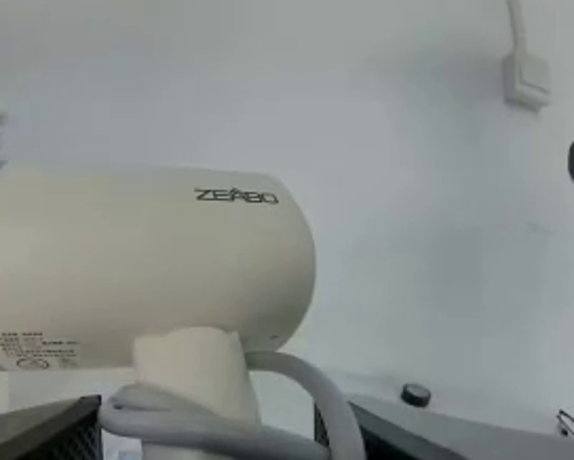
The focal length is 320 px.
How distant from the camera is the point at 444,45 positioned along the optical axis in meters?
0.55

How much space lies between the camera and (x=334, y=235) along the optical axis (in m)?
0.57

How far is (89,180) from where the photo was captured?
0.295 ft

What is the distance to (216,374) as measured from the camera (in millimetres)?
91

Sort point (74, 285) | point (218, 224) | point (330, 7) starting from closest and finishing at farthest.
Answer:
point (74, 285), point (218, 224), point (330, 7)

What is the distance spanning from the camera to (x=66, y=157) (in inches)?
22.06

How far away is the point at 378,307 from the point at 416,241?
0.435 ft

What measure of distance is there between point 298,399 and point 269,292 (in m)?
0.43

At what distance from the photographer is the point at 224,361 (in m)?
0.09

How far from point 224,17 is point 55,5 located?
441 millimetres

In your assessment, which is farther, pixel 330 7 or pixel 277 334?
pixel 330 7

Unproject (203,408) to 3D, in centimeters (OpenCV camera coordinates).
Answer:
(-2.3, 5.3, 8.4)

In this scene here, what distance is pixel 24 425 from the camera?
0.195ft

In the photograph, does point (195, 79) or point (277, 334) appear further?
point (195, 79)

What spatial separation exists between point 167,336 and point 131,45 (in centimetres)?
67.5

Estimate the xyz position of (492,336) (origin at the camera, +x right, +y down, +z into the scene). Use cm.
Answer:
(39.9, 19.6, 56.9)

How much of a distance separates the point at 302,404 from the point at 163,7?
78.1 centimetres

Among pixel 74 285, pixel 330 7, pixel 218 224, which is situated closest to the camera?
pixel 74 285

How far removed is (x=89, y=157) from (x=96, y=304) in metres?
0.61

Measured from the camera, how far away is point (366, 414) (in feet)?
0.29

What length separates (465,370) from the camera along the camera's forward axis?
0.57m

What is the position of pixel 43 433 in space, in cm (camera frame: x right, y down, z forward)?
(-6.1, 5.5, 5.9)

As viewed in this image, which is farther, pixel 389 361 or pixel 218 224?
pixel 389 361
